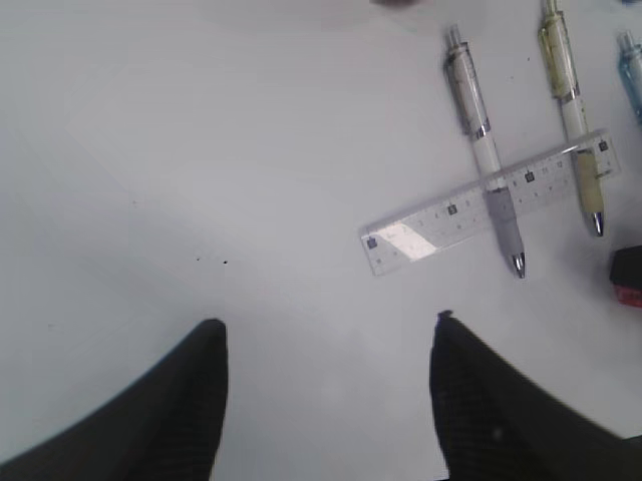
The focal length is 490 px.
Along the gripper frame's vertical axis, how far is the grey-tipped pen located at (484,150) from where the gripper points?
up by 1.1cm

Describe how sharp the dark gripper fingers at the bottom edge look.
Blurry and out of focus.

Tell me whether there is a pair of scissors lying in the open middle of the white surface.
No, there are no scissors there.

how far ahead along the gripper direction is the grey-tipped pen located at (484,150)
around 17.3cm

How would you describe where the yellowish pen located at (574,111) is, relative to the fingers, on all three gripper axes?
right by 14.6cm, up by 2.9cm, forward by 19.9cm

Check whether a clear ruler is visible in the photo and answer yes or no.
Yes, a clear ruler.

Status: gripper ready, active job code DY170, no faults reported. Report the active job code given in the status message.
The active job code is DY170.

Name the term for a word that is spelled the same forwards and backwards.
A palindrome.

